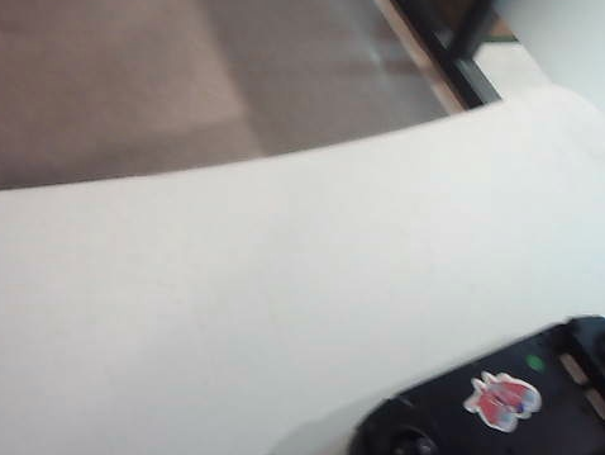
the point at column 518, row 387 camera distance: 338 mm
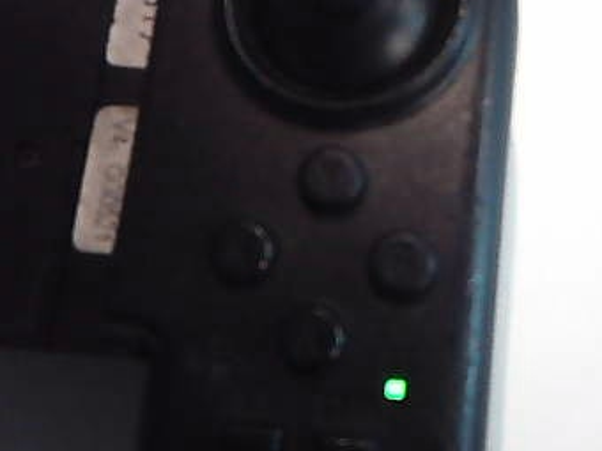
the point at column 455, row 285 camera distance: 92 mm
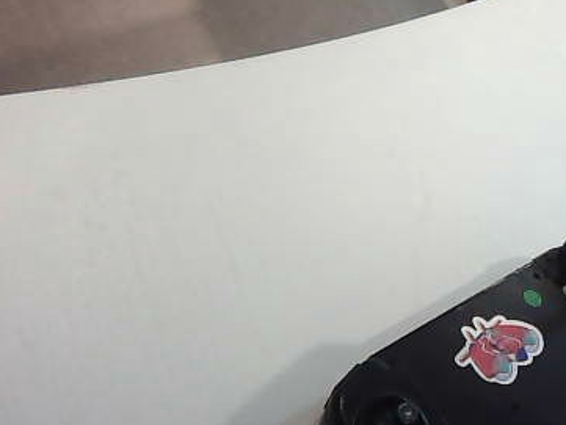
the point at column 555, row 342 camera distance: 349 mm
